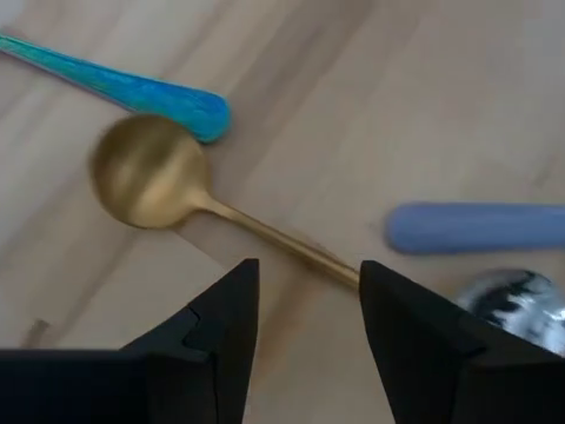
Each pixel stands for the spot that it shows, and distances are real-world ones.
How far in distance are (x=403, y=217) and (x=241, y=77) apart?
0.079 meters

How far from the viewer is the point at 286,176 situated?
0.456ft

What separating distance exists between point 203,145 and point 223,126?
1.0cm

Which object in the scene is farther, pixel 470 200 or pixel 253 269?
pixel 470 200

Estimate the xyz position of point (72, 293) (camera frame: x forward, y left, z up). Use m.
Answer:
(0.130, 0.072, -0.028)

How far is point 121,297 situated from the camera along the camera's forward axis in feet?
0.426

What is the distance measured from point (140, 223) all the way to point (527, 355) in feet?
0.369

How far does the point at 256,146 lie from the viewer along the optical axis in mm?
141

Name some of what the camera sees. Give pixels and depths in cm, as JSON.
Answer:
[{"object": "gold spoon", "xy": [155, 180], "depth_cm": 12.9}, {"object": "lavender-handled spoon", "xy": [514, 227], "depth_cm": 13.2}]

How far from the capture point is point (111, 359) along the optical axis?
3.4 centimetres

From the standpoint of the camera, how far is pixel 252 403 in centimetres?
12.5

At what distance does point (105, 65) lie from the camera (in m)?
0.145

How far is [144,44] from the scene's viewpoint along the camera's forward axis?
0.481 feet

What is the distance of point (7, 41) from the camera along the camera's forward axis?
0.142 meters

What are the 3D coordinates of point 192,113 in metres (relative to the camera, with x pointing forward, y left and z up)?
(0.139, 0.033, 0.036)

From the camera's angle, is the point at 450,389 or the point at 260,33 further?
the point at 260,33

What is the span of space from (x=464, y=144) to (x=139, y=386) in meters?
0.142
